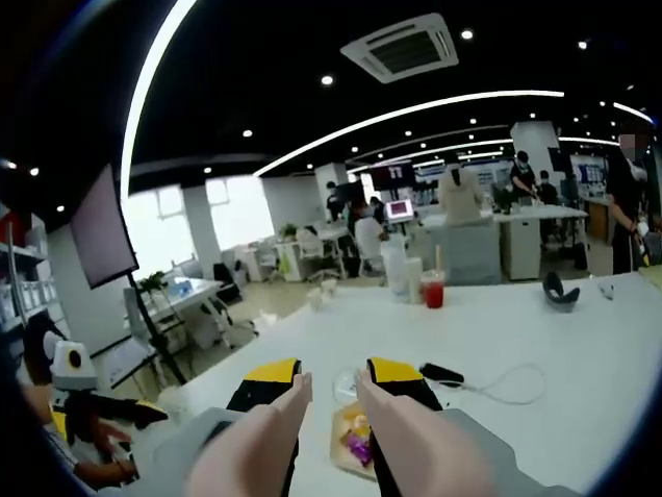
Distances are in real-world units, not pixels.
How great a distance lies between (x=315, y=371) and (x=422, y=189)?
6.026 metres

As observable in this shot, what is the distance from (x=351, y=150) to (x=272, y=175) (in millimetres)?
2347

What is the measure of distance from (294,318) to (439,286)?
24.15 inches

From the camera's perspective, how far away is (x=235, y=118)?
9.281 ft

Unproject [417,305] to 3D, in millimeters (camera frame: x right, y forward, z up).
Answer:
(330, 774, -216)

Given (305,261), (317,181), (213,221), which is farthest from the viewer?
(317,181)

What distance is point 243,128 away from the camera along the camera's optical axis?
3.254 m

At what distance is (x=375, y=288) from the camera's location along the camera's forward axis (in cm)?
104.9

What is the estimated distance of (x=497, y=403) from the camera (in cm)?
26.0

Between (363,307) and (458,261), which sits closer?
(363,307)

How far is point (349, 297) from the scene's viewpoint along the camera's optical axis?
3.359 ft

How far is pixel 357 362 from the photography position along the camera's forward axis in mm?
551

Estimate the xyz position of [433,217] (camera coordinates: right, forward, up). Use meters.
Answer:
(1.564, 3.102, 0.490)

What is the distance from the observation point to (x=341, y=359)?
580mm

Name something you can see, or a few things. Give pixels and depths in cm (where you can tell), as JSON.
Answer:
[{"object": "small clear round dish", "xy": [346, 387]}, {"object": "red drink", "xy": [433, 293], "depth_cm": 70.3}]

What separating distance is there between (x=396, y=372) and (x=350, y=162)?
659.7 centimetres

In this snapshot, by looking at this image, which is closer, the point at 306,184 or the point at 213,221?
the point at 213,221

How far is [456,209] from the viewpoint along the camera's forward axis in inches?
75.83
